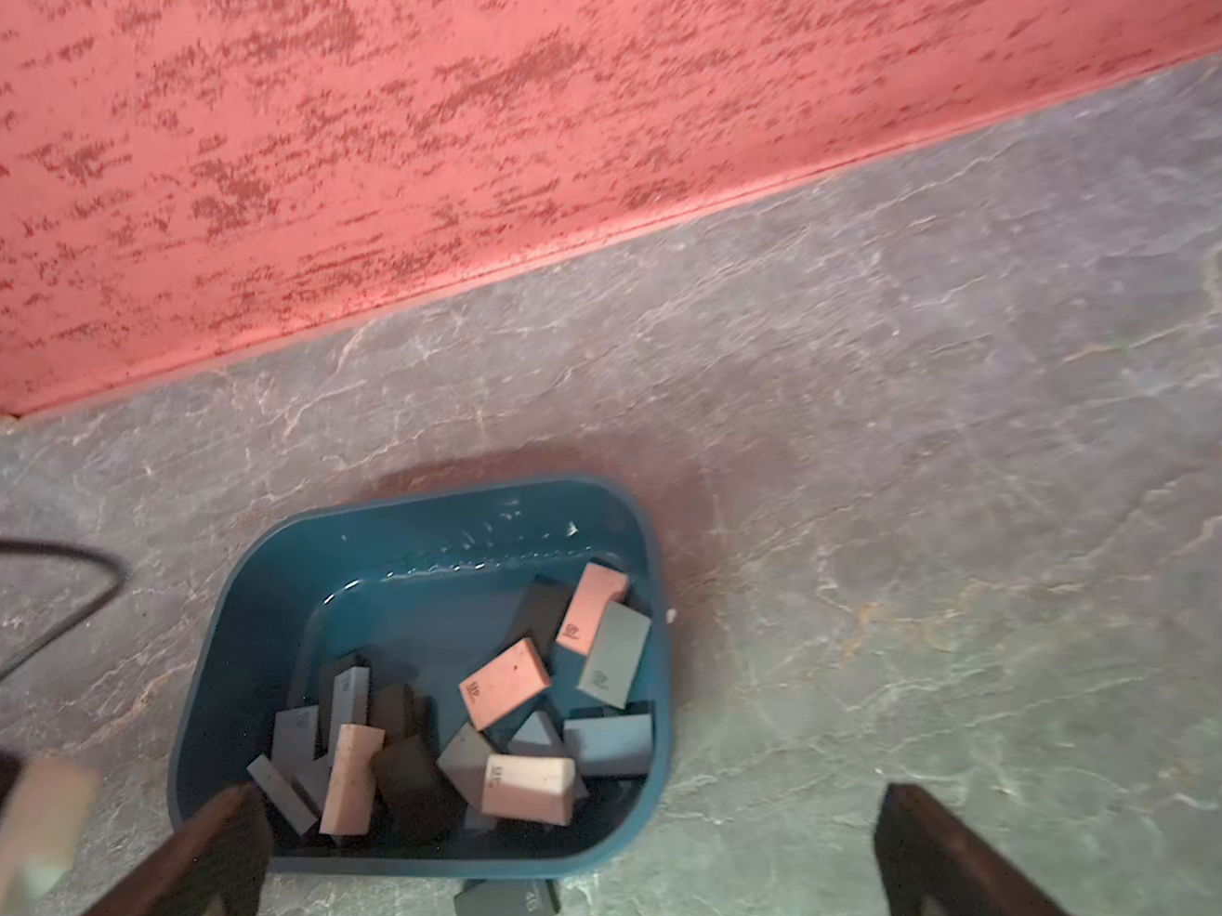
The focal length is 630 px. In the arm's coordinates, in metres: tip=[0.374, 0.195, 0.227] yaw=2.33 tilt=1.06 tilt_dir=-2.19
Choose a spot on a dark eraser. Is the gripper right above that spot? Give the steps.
Dark eraser: at (501, 910)
Spot straight below the gripper: (732, 874)
Gap right in the picture ≈ -0.102 m
Gap up in the picture ≈ -0.013 m
Picture right, in the arm's axes = (cos(yaw), sin(yaw)) = (cos(2.33), sin(2.33)) = (-0.688, 0.725)
Picture up, in the arm's axes = (-sin(yaw), cos(yaw)) = (-0.725, -0.688)
Move = gap right × picture right + gap up × picture up = -0.102 × (-0.688, 0.725) + (-0.013) × (-0.725, -0.688) = (0.080, -0.065) m
New position = tip + move = (0.374, 0.195) + (0.080, -0.065) = (0.454, 0.130) m
Distance to move = √(0.080² + (-0.065)²) = 0.103 m
Lined up (within 0.02 m)? 0.103 ≥ 0.02, so no
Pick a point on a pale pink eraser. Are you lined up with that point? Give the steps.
Pale pink eraser: at (514, 678)
Spot straight below the gripper: (732, 874)
Gap right in the picture ≈ -0.096 m
Gap up in the picture ≈ 0.080 m
Picture right, in the arm's axes = (cos(yaw), sin(yaw)) = (cos(2.33), sin(2.33)) = (-0.688, 0.725)
Picture up, in the arm's axes = (-sin(yaw), cos(yaw)) = (-0.725, -0.688)
Move = gap right × picture right + gap up × picture up = -0.096 × (-0.688, 0.725) + 0.080 × (-0.725, -0.688) = (0.008, -0.125) m
New position = tip + move = (0.374, 0.195) + (0.008, -0.125) = (0.382, 0.070) m
Distance to move = √(0.008² + (-0.125)²) = 0.125 m
Lined up (within 0.02 m)? 0.125 ≥ 0.02, so no
